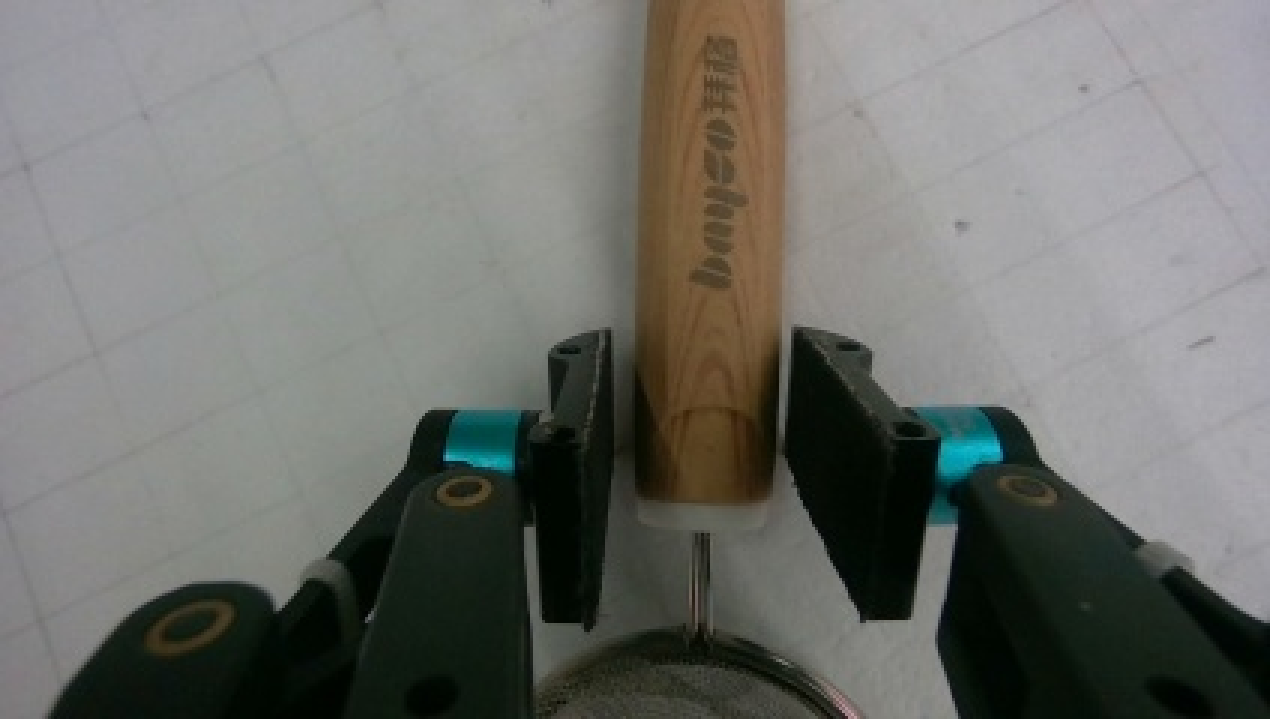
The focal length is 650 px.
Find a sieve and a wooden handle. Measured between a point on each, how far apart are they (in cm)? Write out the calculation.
Sieve: at (684, 672), depth ≈ 10.5 cm
Wooden handle: at (711, 142), depth ≈ 9.8 cm
Offset in the image plane ≈ 8.3 cm
Depth offset = 10.5 - 9.8 = 0.7 cm
Straight-line distance = √(offset in the image plane² + depth offset²) = √(8.3² + 0.7²) = 8.3 cm
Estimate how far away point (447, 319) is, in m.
0.116
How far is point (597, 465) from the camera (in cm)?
7.5
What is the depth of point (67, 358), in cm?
11.7
